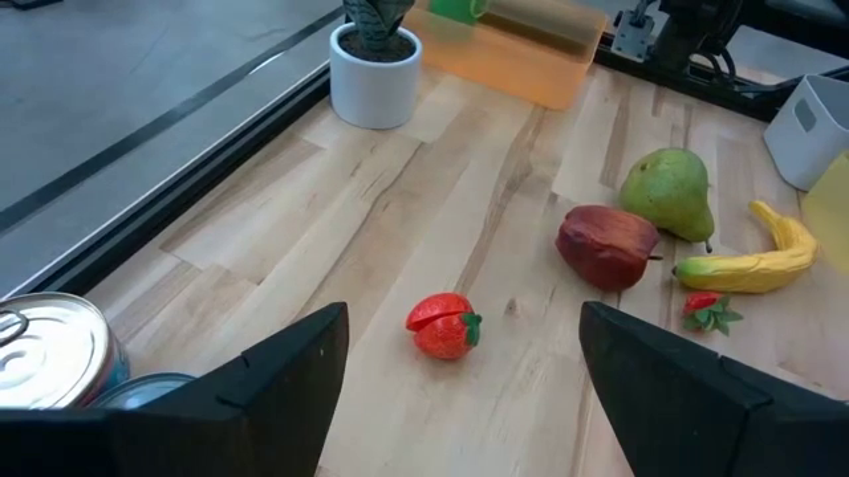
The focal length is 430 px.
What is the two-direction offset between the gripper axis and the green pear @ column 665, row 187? The alignment correction needed for the green pear @ column 665, row 187 in the end effector's frame is 8.0 inches to the right and 1.2 inches down.
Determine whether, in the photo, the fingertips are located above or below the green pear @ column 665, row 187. In the photo, the fingertips are below the green pear @ column 665, row 187.
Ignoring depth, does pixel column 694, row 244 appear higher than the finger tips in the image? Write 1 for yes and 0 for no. 1.
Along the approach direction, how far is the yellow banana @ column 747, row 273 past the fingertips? About 9.5 inches.
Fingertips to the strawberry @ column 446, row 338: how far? 7.1 inches away.
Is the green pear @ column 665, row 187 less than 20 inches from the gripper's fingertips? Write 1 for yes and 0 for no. 1
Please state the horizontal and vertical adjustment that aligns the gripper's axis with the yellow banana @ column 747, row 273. The gripper should go 10.5 inches to the right and 3.8 inches down.
